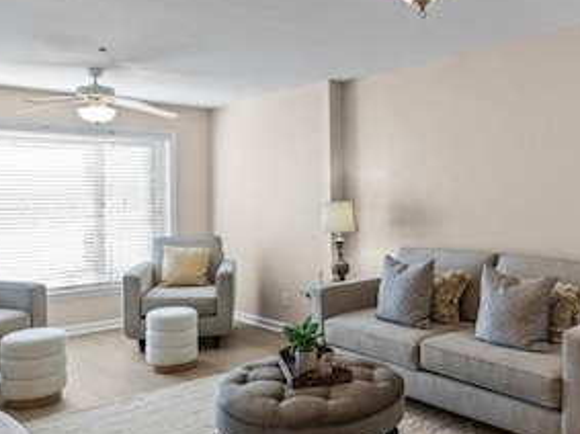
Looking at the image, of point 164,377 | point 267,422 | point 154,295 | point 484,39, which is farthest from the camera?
point 154,295

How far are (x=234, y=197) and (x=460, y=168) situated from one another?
289 cm

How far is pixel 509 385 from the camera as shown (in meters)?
2.75

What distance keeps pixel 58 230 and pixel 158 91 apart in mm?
1655

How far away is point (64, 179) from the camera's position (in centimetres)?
583

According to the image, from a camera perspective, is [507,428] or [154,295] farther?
[154,295]

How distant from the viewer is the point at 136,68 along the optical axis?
461cm

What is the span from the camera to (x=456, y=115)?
4073 mm

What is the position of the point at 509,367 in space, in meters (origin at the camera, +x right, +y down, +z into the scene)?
(1.09, 0.74, 2.75)

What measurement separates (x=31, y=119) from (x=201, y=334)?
8.38 ft

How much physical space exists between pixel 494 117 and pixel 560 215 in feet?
2.71

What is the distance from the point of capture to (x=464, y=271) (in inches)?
149

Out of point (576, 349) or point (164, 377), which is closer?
point (576, 349)

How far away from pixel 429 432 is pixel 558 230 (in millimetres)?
1484

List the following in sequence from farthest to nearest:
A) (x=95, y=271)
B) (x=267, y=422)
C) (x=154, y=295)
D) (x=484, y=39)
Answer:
(x=95, y=271) > (x=154, y=295) > (x=484, y=39) > (x=267, y=422)

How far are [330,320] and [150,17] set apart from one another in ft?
7.28

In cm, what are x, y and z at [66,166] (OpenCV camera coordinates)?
(-211, -50, 584)

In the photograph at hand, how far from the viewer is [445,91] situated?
4.15 m

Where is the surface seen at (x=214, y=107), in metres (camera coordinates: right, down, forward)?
(-0.80, -1.23, 6.47)

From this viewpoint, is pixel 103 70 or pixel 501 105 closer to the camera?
pixel 501 105

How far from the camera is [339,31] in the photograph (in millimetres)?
3530

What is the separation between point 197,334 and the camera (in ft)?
15.5

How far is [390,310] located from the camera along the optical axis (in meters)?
3.70
